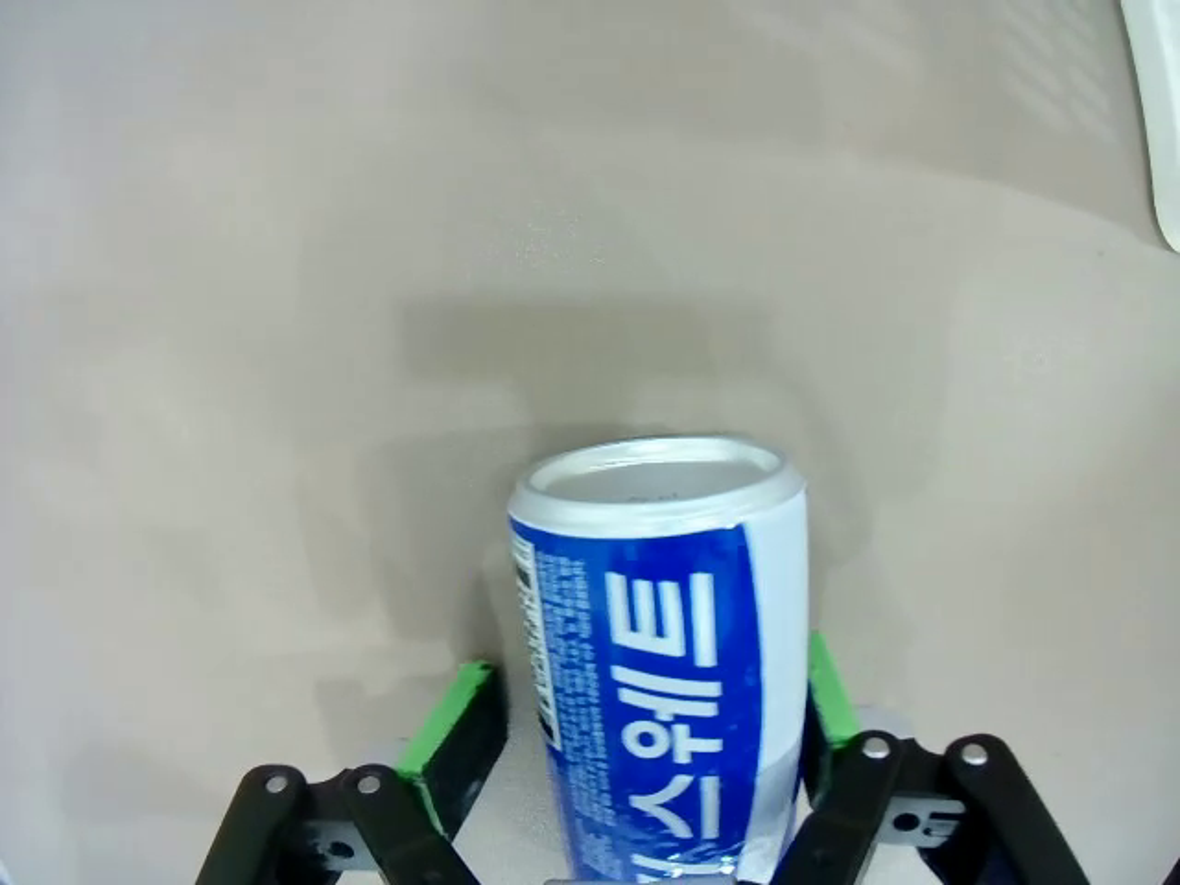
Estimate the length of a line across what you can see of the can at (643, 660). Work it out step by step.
Physical size ≈ 4.3 cm
Opposite edges: (531, 660), (806, 660)
Size in pixels = 806 − 531 = 275 px
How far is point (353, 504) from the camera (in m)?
0.139
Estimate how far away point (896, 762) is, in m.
0.083
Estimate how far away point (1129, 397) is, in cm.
12.4
